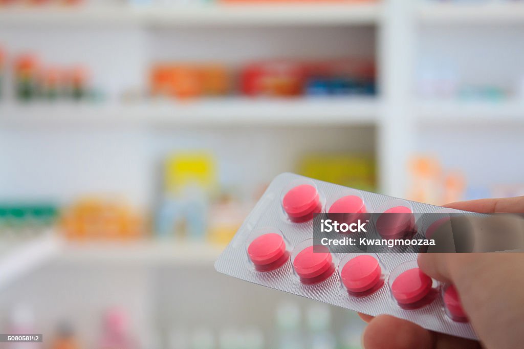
The pink round pill seen at (361, 274) — depth? A rough figure will do.
~25 cm
Could you check if the blister pack of pills is closer to the camera than 18 cm? (Y/N)
N
How far is the spot at pixel (310, 282) from where the picture was taken? A rough figure will do.
~25 cm
How far back from the lens is the spot at pixel (308, 249)? A rough figure will do.
~26 cm
depth of the spot at pixel (353, 217)
A rough figure will do.
~26 cm
